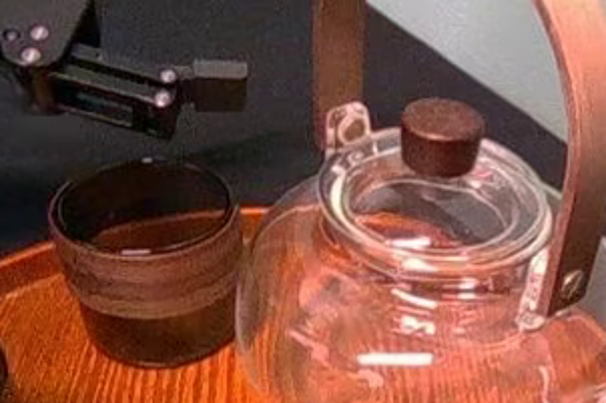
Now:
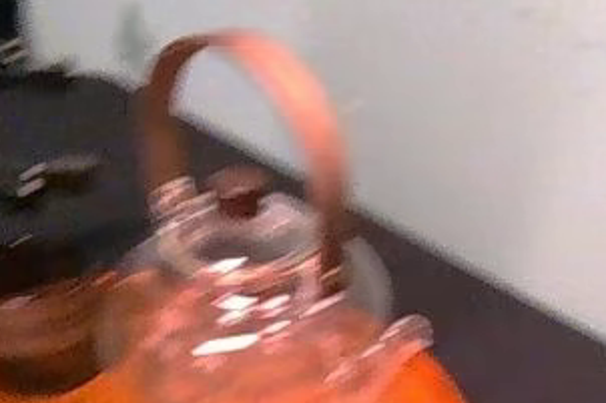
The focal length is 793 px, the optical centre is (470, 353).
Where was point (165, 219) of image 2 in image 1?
[334, 157]
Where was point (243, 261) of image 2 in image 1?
[435, 239]
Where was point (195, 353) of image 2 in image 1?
[356, 360]
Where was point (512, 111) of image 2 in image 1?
out of view
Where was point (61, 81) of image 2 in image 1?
out of view
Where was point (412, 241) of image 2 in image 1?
out of view
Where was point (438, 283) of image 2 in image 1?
out of view
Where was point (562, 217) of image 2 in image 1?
out of view
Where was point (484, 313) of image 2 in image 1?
out of view
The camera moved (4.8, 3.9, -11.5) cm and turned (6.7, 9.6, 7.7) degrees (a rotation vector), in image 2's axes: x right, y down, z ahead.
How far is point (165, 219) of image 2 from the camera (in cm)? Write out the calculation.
In image 1: (334, 157)
Lens distortion: small
Corrected for the turn = (334, 157) rotated by (-6.7, -9.6, -7.7) degrees = (177, 276)
Parallax in y = 276 - 219 = 57 px
Pixels from centre = 276 - 353 = -77 px
Depth = (focal length * move down - pixels from centre * move ahead) / parallax = (793 * 3.9 - (-77) * (-11.5)) / 57 = (3092.7 - 885.5) / 57 = 2207.2 / 57 = 38.7 cm
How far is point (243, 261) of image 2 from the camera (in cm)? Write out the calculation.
In image 1: (435, 239)
Lens distortion: small
Corrected for the turn = (435, 239) rotated by (-6.7, -9.6, -7.7) degrees = (292, 346)
Parallax in y = 346 - 261 = 85 px
Pixels from centre = 346 - 353 = -7 px
Depth = (focal length * move down - pixels from centre * move ahead) / parallax = (793 * 3.9 - (-7) * (-11.5)) / 85 = (3092.7 - 80.5) / 85 = 3012.2 / 85 = 35.4 cm
